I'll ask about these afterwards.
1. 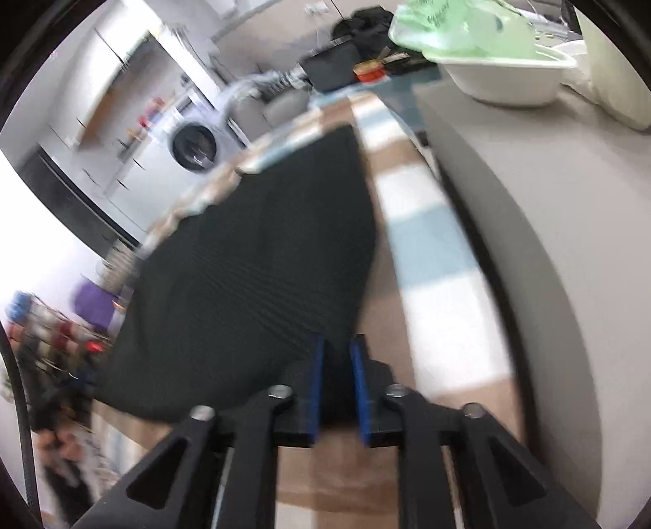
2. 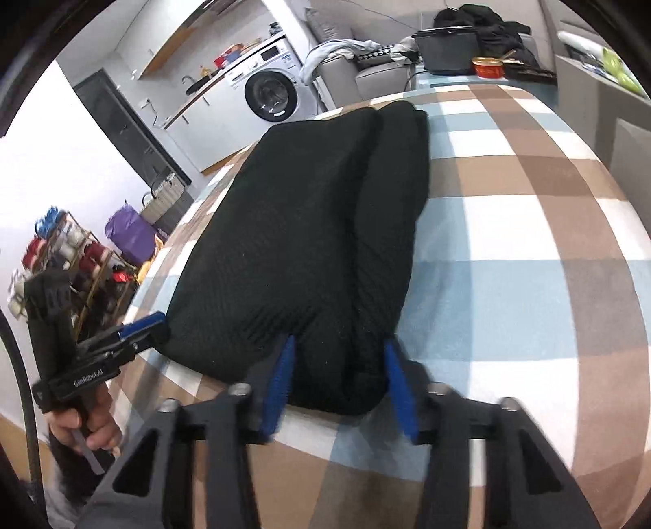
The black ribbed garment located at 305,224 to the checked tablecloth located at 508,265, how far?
About 13.7 centimeters, straight-line.
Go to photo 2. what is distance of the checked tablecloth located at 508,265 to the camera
Estimated at 12.9 centimeters.
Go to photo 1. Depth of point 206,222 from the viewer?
I'd say 32.3 centimeters.
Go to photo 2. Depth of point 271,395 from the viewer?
Depth: 7.7 centimeters.
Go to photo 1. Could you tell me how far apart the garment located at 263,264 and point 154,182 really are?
That's roughly 254.9 centimeters.
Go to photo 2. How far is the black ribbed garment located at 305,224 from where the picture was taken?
Roughly 17.0 centimeters.
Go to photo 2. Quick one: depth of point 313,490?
Point 313,490 sits about 10.3 centimeters away.
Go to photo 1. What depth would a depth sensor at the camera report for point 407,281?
Depth: 13.8 centimeters.
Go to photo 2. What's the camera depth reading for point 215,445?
The depth is 5.1 centimeters.
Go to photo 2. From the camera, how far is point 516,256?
I'd say 12.9 centimeters.
